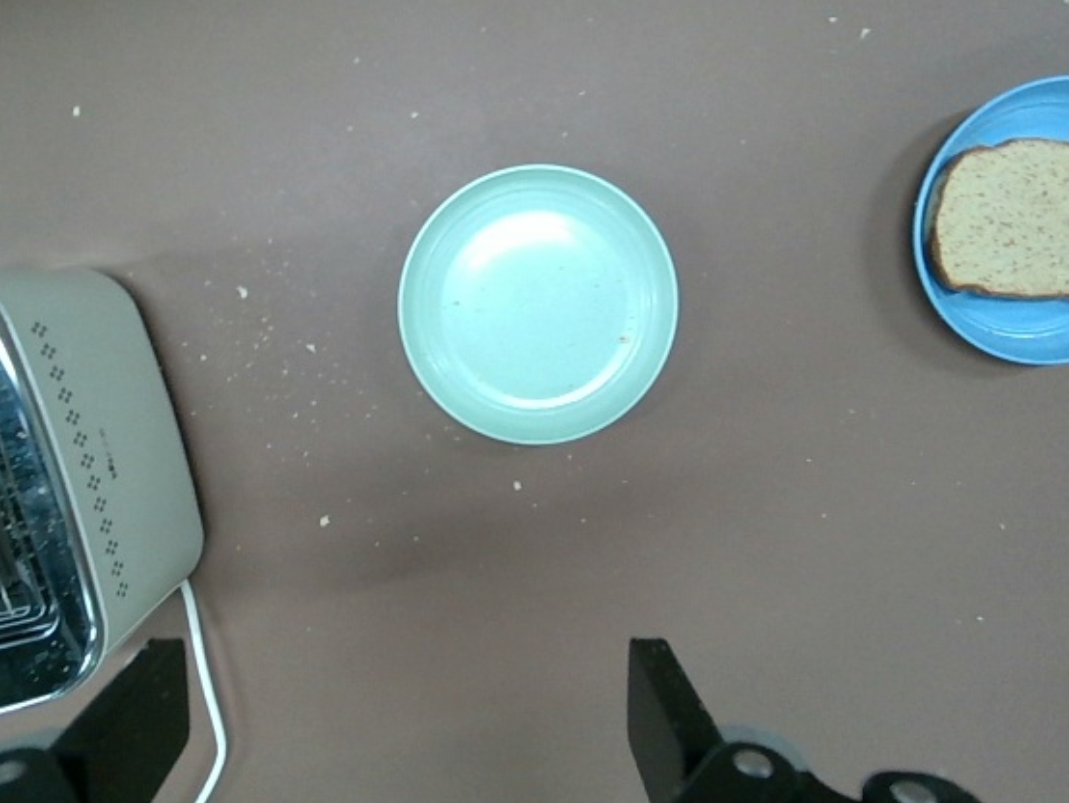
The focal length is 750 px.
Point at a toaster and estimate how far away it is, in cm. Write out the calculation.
Position in the image: (12, 383)
Endpoints: (18, 271), (18, 707)
Apparent size = 707 - 271 = 436 px
True size ≈ 24.4 cm
Depth = focal length · true size / apparent size = 750 · 24.4 / 436 = 42.0 cm
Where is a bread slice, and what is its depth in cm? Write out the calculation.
Position in the image: (998, 242)
Endpoints: (998, 147), (998, 296)
Apparent size = 296 - 147 = 149 px
True size ≈ 10.4 cm
Depth = focal length · true size / apparent size = 750 · 10.4 / 149 = 52.3 cm
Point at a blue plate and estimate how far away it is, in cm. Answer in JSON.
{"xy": [1012, 329], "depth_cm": 54.6}
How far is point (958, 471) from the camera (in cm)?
56.8
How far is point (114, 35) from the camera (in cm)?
53.6
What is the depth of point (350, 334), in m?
0.561
